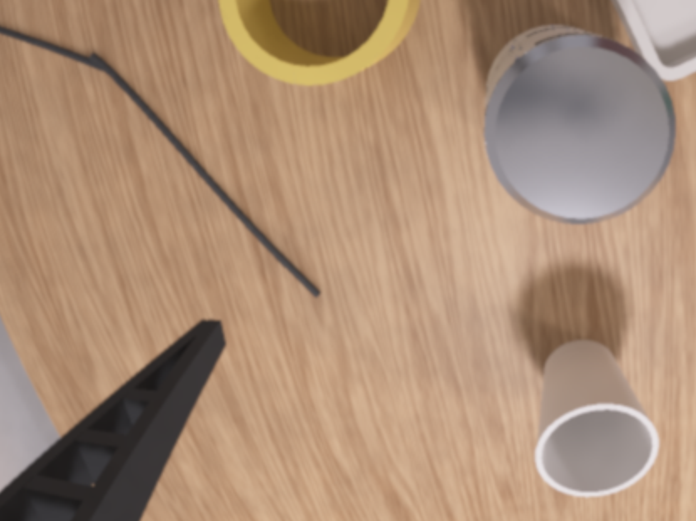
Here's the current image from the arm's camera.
1. More than 0.2 m between the camera and the point at (415, 381)? Yes or no?
yes
2. Is the cup @ (591, 438) farther from the camera than the can @ (576, 124)? Yes or no?
yes
3. Tell me the distance between the camera and the point at (61, 185).
I'd say 0.401 m.
4. What's the depth of the point at (619, 520) in this frame?
Around 0.421 m.
5. If I'm looking through this camera, how far away is the point at (498, 265)?
0.356 m or so.
6. Guess how far the point at (457, 250) is from the lens.
I'd estimate 0.358 m.
